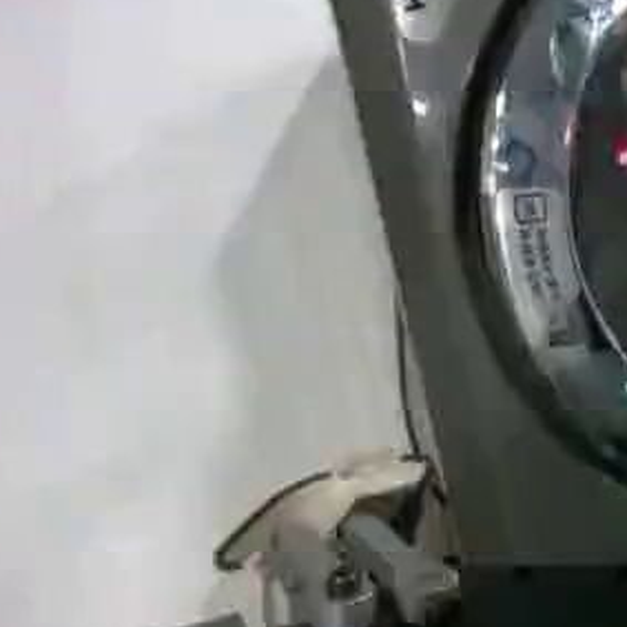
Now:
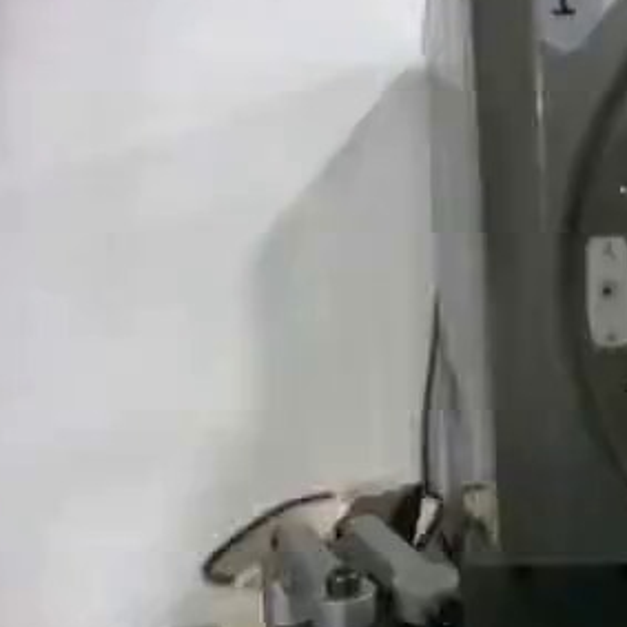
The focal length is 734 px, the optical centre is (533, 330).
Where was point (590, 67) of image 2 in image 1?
[451, 57]
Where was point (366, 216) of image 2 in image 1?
[311, 207]
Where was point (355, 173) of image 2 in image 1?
[293, 169]
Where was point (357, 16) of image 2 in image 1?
[266, 14]
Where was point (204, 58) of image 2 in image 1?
[127, 82]
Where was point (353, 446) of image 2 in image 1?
[339, 426]
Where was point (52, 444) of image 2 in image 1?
[59, 471]
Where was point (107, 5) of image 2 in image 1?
[21, 46]
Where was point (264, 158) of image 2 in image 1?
[203, 169]
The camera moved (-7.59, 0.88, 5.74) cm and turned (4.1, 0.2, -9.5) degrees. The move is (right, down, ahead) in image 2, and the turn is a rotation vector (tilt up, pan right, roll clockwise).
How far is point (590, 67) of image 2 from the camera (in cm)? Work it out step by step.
Match in image 1: (451, 57)
Lens distortion: small
Without the rotation = (451, 57) rotated by (-4.1, -0.2, 9.5) degrees = (491, 105)
Parallax in x = 491 − 590 = -99 px
Pixels from centre = 491 − 533 = -42 px
Depth = (focal length × move right − pixels from centre × move ahead) ÷ parallax = (734 × (-7.59) − (-42) × 5.74) ÷ (-99) = (-5571.06 − (-241.08)) ÷ (-99) = -5329.98 ÷ (-99) = 53.8 cm
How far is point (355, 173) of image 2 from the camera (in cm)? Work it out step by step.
Match in image 1: (293, 169)
Lens distortion: small
Without the rotation = (293, 169) rotated by (-4.1, -0.2, 9.5) degrees = (319, 186)
Parallax in x = 319 − 355 = -36 px
Pixels from centre = 319 − 533 = -214 px
Depth = (focal length × move right − pixels from centre × move ahead) ÷ parallax = (734 × (-7.59) − (-214) × 5.74) ÷ (-36) = (-5571.06 − (-1228.36)) ÷ (-36) = -4342.7 ÷ (-36) = 120.6 cm
